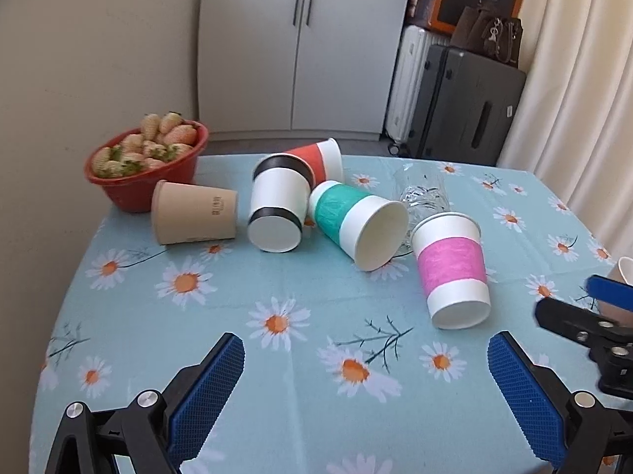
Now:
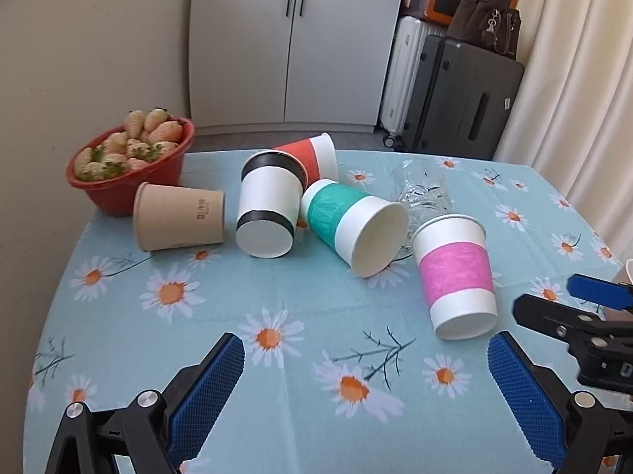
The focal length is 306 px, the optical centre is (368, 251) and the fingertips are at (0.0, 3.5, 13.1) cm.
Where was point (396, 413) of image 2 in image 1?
[395, 394]
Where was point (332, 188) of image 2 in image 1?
[338, 189]
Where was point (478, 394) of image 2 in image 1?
[473, 380]
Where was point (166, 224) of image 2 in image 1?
[182, 219]
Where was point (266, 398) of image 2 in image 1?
[273, 379]
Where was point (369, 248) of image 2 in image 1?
[371, 243]
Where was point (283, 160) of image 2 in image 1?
[292, 162]
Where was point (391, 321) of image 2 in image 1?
[392, 311]
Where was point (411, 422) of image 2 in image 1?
[408, 403]
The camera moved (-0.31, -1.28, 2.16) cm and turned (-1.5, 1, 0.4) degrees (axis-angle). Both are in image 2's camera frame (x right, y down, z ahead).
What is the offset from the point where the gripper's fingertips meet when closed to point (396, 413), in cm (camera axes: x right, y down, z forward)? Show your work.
Same point in image 1: (395, 394)
Lens distortion: too large to triangulate
Depth by eye ≈ 19.9 cm
Right of the camera ≈ 2.1 cm
Down from the camera ≈ 11.8 cm
Offset = (right, down, depth) − fingertips = (2.1, 11.8, 19.9) − (0.0, 3.5, 13.1) = (2.1, 8.3, 6.8) cm
Is that point where the fingertips would close? no
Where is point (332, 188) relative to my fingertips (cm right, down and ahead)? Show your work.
Same point in image 1: (338, 189)
Lens distortion: small
With the camera's turn undone = (338, 189) rotated by (1.5, -1, -0.4) degrees = (332, 181)
Shift in y = 181 − 188 = -7 px, too small to triangulate
Depth by eye ≈ 28.9 cm
Right of the camera = (x − centre x) × depth / focal length = (332 − 368) × 28.9 / 306 = -3.4 cm
Down from the camera = (y − centre y) × depth / focal length = (188 − 251) × 28.9 / 306 = -5.9 cm
Offset = (right, down, depth) − fingertips = (-3.4, -5.9, 28.9) − (0.0, 3.5, 13.1) = (-3.4, -9.4, 15.8) cm
Is that point where the fingertips would close? no
